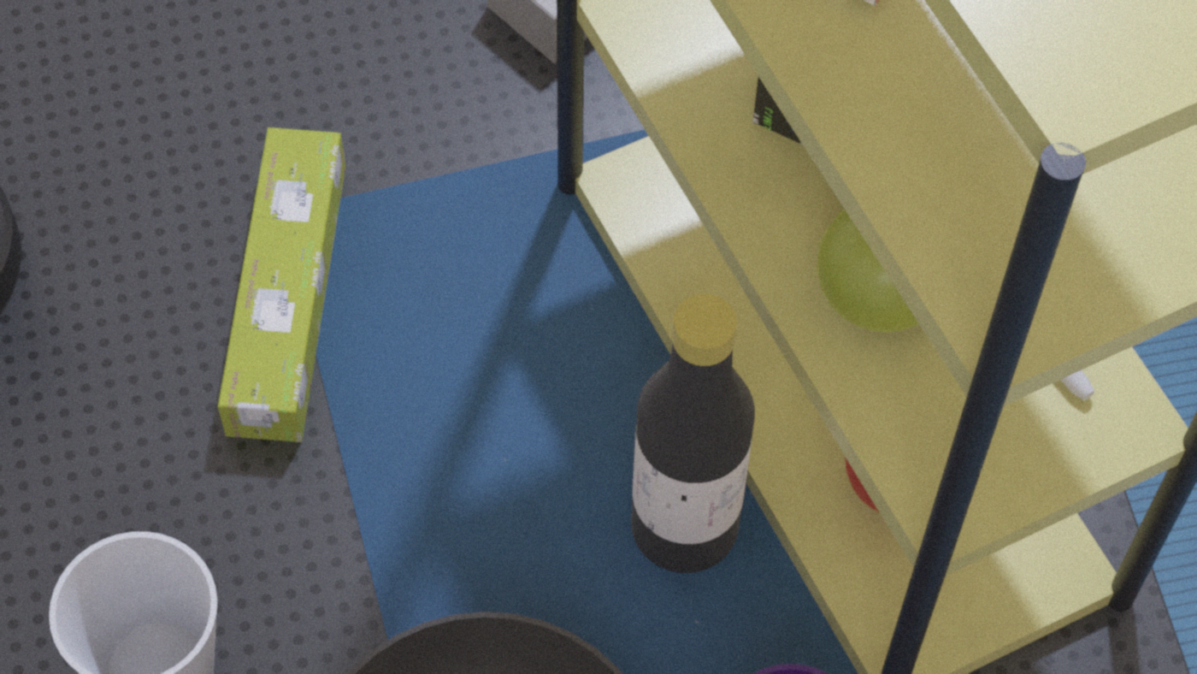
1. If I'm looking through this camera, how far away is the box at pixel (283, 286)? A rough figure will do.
Around 139 cm.
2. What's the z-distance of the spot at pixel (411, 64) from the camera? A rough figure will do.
Around 151 cm.
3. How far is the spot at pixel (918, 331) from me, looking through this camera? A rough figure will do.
Around 120 cm.
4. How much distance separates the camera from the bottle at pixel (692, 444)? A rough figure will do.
Around 121 cm.
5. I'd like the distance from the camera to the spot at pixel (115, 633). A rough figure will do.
Around 131 cm.
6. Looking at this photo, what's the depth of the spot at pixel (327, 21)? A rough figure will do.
Around 152 cm.
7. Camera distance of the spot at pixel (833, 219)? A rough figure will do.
Around 123 cm.
